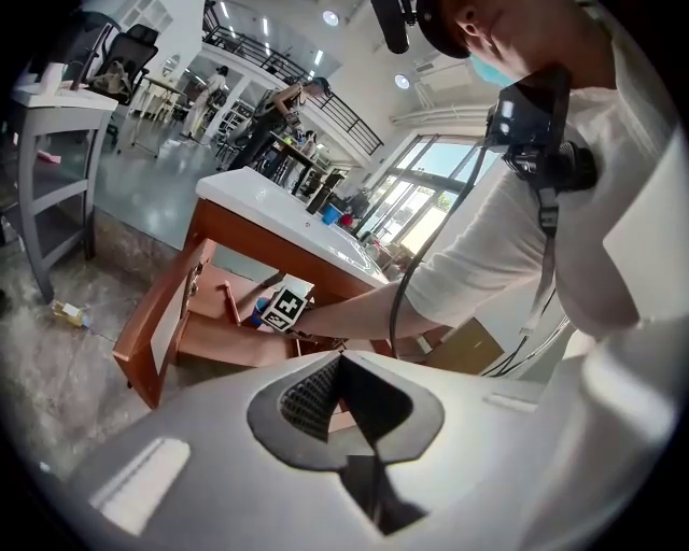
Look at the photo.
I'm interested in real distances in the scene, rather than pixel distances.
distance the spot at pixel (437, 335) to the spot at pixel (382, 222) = 307cm
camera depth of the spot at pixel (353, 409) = 9cm
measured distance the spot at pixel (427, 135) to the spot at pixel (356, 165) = 267cm
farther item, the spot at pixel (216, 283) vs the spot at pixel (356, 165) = the spot at pixel (356, 165)
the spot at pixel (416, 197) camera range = 358cm
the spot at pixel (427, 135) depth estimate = 384cm
